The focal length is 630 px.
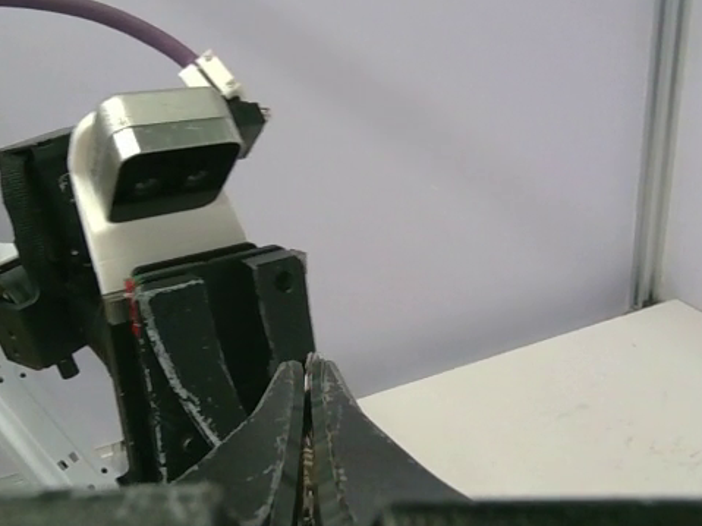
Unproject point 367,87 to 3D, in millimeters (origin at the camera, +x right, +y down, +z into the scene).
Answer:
(17, -202, 746)

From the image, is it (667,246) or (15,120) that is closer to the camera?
(15,120)

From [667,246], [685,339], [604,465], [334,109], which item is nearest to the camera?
[604,465]

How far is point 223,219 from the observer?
23.7 cm

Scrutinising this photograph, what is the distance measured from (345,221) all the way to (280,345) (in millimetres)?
575

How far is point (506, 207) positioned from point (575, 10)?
0.250 meters

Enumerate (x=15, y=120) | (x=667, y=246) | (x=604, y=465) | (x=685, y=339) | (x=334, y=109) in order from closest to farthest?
(x=15, y=120) < (x=604, y=465) < (x=334, y=109) < (x=685, y=339) < (x=667, y=246)

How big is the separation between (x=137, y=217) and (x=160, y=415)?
69 mm

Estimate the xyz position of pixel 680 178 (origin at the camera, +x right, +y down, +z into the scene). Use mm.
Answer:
(449, -115, 894)

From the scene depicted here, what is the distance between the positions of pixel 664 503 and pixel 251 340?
0.204 m

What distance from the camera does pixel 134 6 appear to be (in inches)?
24.98

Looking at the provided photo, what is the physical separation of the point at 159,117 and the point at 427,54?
2.003 feet

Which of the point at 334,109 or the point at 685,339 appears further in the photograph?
the point at 685,339

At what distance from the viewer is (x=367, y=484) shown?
7.6 centimetres

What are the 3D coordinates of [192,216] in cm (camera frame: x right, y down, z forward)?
(-5.8, -1.7, 23.0)

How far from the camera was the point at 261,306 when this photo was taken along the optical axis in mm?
225

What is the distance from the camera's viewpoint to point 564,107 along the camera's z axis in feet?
2.766

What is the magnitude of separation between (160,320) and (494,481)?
1.834 feet

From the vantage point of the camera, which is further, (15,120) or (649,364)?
(649,364)

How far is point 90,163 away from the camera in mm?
208

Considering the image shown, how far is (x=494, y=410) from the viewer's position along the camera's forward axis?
77.6cm

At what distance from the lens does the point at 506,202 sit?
0.866 m

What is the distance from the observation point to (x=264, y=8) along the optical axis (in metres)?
0.677
